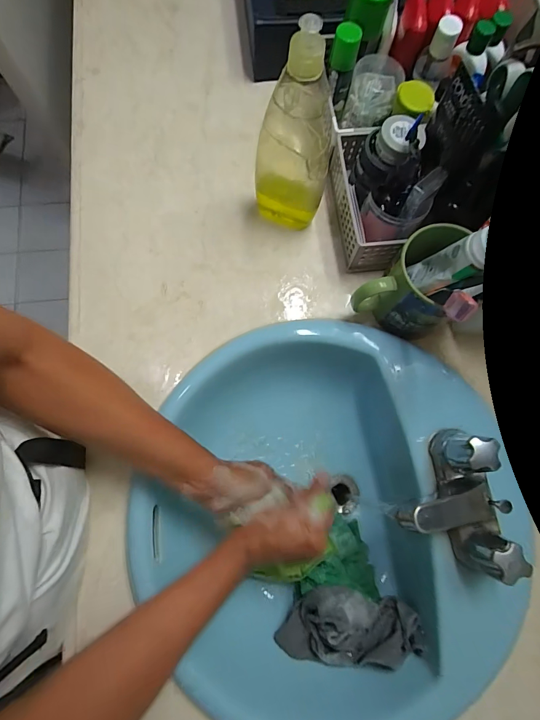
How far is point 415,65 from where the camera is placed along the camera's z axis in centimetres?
49.8

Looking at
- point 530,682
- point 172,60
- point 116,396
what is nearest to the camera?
point 116,396

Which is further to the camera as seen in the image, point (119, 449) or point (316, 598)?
point (316, 598)

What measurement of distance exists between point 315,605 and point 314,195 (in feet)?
1.649

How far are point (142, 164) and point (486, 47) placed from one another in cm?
48.9

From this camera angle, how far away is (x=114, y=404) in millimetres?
319

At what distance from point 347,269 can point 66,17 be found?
3.212 ft

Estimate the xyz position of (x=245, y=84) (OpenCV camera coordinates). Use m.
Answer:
(-0.041, -0.453, 0.602)

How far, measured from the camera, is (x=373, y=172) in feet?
1.542

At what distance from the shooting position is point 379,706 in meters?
0.380

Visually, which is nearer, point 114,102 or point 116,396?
point 116,396

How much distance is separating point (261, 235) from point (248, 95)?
0.863 feet

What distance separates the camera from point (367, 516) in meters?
0.537

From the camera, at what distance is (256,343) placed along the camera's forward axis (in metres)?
0.465

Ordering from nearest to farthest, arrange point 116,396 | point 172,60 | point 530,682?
1. point 116,396
2. point 530,682
3. point 172,60

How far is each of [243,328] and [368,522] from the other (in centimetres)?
33.4

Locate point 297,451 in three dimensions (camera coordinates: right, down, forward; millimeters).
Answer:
(42, 138, 555)

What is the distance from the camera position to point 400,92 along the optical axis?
0.484 metres

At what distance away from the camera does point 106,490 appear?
42.8 centimetres

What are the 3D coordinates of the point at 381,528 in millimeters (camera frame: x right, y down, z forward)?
(160, 241, 524)

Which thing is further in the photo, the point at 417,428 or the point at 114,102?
the point at 114,102

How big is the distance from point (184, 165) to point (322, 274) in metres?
0.274

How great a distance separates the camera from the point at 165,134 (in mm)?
575
